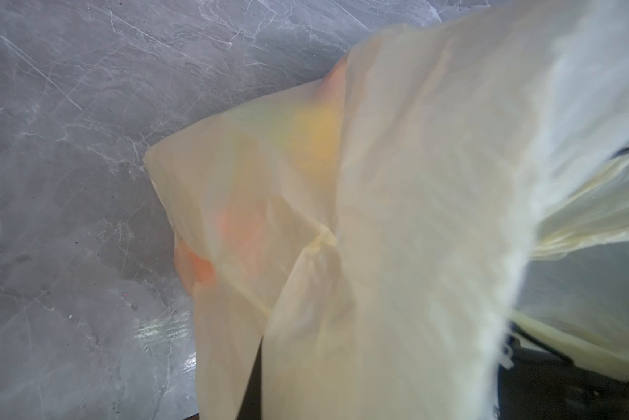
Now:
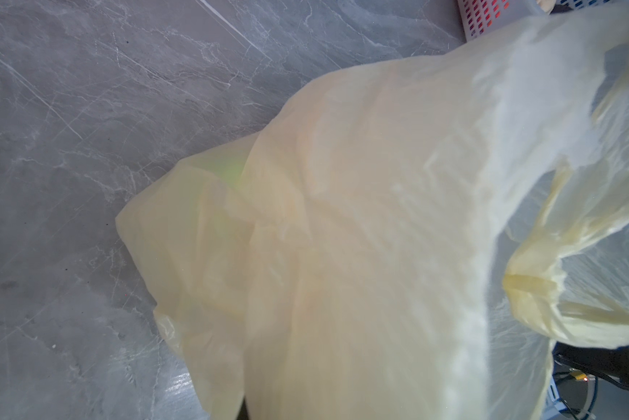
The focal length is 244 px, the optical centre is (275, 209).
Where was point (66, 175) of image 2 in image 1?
[69, 148]
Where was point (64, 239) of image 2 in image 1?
[72, 212]
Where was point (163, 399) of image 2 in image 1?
[178, 367]
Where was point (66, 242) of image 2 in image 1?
[74, 215]
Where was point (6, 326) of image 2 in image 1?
[24, 297]
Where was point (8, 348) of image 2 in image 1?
[28, 318]
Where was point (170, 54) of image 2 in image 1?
[166, 14]
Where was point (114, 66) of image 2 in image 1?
[108, 31]
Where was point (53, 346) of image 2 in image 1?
[70, 316]
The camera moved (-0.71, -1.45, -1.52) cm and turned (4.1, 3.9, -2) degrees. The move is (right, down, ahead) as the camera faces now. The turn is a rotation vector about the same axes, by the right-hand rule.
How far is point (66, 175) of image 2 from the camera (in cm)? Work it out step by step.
Match in image 1: (69, 148)
Lens distortion: small
Without the rotation = (69, 148) rotated by (-4.1, -3.9, 2) degrees = (45, 155)
Parallax in x = 45 - 66 = -21 px
Pixels from centre = 45 - 275 = -230 px
Depth = (focal length · move right - pixels from centre · move ahead) / parallax = (244 · (-0.71) - (-230) · (-1.52)) / (-21) = (-173.24 - 349.6) / (-21) = -522.84 / (-21) = 24.9 cm
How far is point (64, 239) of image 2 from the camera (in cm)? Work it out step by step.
Match in image 1: (72, 212)
Lens distortion: small
Without the rotation = (72, 212) rotated by (-4.1, -3.9, 2) degrees = (41, 222)
Parallax in x = 41 - 64 = -23 px
Pixels from centre = 41 - 275 = -234 px
Depth = (focal length · move right - pixels from centre · move ahead) / parallax = (244 · (-0.71) - (-234) · (-1.52)) / (-23) = (-173.24 - 355.68) / (-23) = -528.92 / (-23) = 23.0 cm
